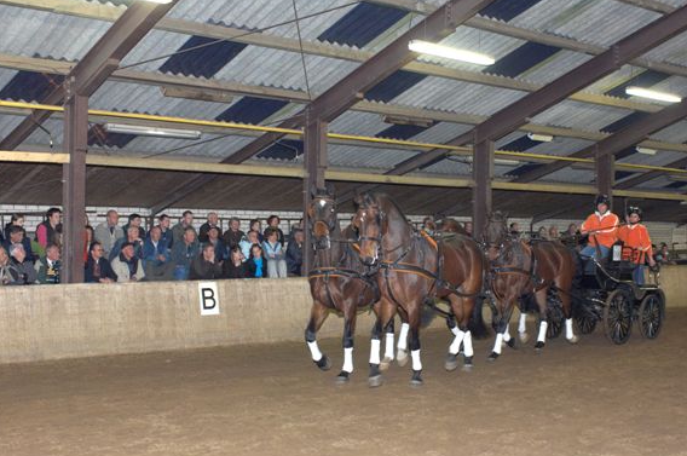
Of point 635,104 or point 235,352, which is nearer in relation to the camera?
point 235,352

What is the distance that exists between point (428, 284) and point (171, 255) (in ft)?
19.8

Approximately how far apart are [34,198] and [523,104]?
468 inches

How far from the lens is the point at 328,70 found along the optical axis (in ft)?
50.9

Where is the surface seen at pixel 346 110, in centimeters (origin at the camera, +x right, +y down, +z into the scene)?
(7, -257, 1664)

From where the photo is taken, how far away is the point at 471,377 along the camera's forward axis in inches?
373

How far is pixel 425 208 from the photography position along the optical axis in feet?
81.7

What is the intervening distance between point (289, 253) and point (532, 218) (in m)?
15.2

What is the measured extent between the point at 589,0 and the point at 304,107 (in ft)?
20.7

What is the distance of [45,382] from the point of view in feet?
29.8

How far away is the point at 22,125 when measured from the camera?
15124 mm

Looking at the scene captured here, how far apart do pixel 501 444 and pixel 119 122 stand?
12.2 m

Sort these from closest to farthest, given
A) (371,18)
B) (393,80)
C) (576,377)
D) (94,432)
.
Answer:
(94,432) < (576,377) < (371,18) < (393,80)

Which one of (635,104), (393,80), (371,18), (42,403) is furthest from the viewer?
(635,104)

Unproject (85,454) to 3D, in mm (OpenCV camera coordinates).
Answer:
(-1990, 1744, 5901)

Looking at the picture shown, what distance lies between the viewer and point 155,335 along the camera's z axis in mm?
11761

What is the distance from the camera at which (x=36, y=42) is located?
41.4 feet

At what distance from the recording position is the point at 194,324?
12187 millimetres

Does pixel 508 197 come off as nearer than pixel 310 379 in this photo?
No

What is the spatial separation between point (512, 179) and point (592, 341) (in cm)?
1291

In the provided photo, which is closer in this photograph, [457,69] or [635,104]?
[457,69]

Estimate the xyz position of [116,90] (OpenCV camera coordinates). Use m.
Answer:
(-4.43, -2.69, 14.92)

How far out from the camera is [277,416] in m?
7.23
